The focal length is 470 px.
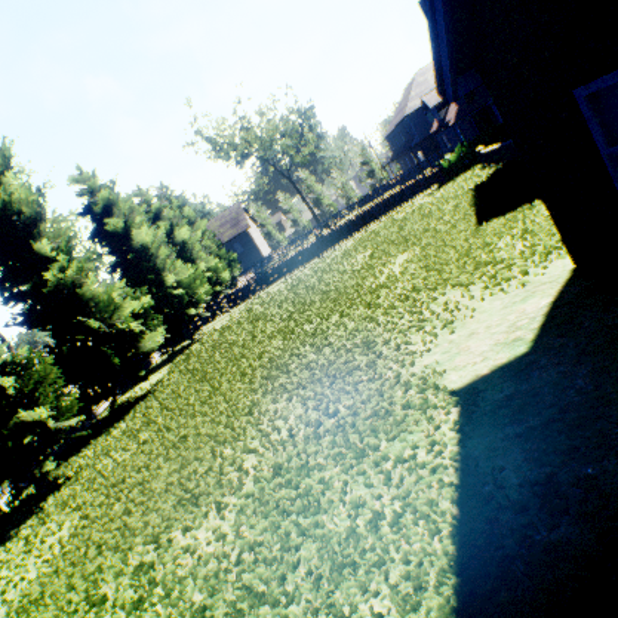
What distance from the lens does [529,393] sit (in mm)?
5083

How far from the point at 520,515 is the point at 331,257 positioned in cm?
2621

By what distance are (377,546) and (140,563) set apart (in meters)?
3.98

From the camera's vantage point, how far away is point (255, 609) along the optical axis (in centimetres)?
436

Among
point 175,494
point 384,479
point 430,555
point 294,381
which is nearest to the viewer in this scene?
point 430,555

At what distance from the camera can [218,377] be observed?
15399mm

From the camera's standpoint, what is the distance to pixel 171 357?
96.3 feet

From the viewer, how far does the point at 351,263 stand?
20972 millimetres

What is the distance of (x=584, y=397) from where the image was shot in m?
4.52

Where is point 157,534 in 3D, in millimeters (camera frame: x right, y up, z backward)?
(-2253, -3377, -7036)

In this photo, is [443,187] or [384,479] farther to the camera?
[443,187]

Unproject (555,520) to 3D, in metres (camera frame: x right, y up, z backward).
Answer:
(1.83, -1.58, -3.47)

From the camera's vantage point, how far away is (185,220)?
4656 centimetres

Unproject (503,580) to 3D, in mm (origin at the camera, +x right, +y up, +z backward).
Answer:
(1366, -1908, -3267)

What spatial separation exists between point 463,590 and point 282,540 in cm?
237

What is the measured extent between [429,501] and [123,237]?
92.0ft

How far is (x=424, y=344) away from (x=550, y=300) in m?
2.03

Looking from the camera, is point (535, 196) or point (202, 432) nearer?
point (202, 432)

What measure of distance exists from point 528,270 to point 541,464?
5.23 m

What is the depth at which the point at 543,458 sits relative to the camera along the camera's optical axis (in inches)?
162

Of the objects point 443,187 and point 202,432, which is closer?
point 202,432

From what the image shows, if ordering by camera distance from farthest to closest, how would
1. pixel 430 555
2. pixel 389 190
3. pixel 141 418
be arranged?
pixel 389 190
pixel 141 418
pixel 430 555

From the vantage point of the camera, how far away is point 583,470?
3.74 metres
